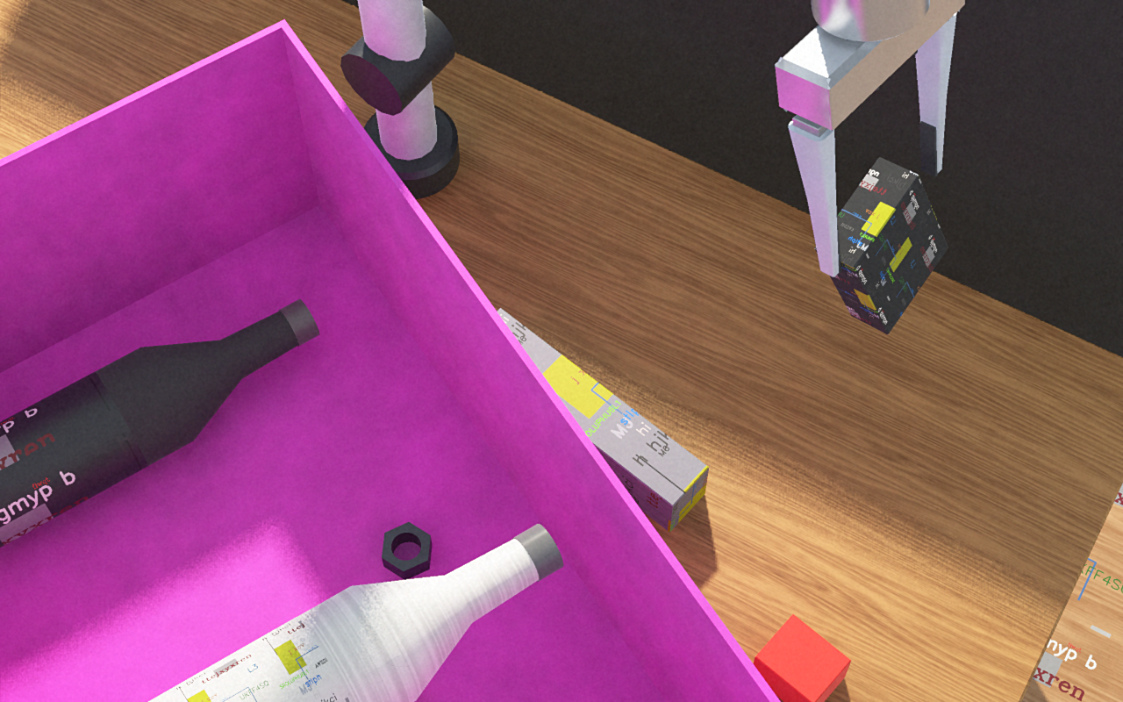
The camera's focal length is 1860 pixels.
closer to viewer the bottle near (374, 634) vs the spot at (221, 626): The bottle near (374, 634)
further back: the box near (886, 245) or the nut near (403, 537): The nut
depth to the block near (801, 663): 4.0 feet
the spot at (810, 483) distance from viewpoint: 4.3 feet
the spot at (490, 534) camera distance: 4.3 feet
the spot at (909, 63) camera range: 4.7 feet
